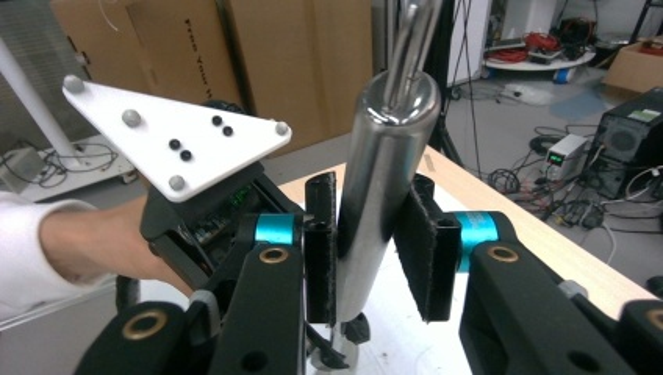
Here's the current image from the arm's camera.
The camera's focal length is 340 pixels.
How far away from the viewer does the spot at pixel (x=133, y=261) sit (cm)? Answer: about 19.7 centimetres
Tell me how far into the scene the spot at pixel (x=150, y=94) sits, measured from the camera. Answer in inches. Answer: about 43.8 inches
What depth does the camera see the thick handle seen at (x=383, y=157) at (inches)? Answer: about 3.0 inches
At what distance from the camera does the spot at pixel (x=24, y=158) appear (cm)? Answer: about 188.3 centimetres
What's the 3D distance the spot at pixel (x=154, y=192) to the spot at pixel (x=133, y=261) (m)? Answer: about 0.050 metres
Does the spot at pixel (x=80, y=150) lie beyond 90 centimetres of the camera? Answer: yes
